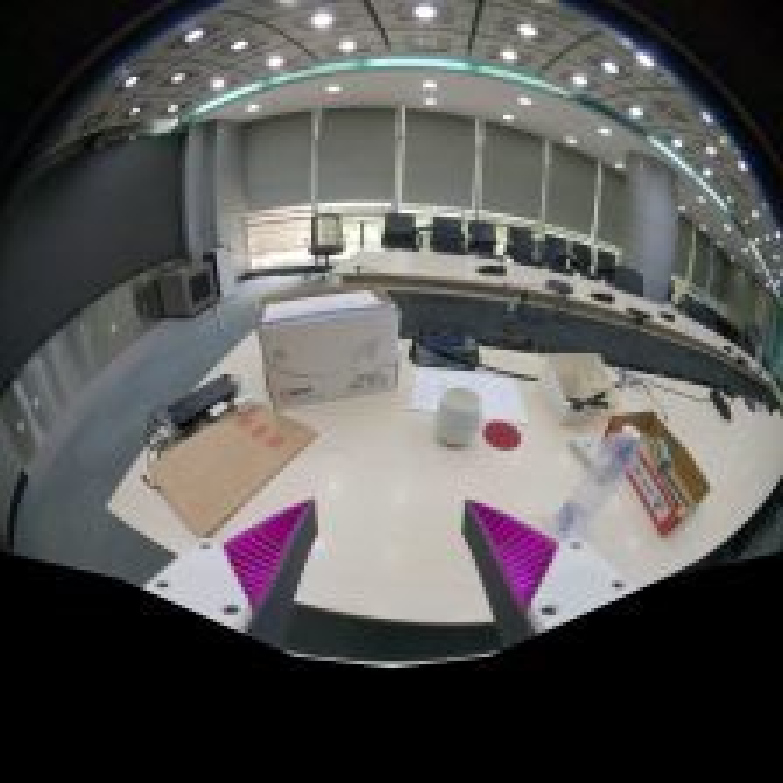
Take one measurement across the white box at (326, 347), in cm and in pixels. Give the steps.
Real size ≈ 29.9 cm
Edges: (264, 352), (396, 342)
Apparent size = √((396 - 264)² + (352 - 342)²) = 132 px
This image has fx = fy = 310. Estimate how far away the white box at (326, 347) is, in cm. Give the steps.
Depth = focal length · real size / apparent size = 310 · 29.9 / 132 = 70.2 cm
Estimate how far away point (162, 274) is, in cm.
288.7
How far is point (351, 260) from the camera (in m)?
2.15
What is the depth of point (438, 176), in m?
4.11
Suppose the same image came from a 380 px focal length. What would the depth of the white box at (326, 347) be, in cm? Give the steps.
Depth = focal length · real size / apparent size = 380 · 29.9 / 132 = 86.1 cm
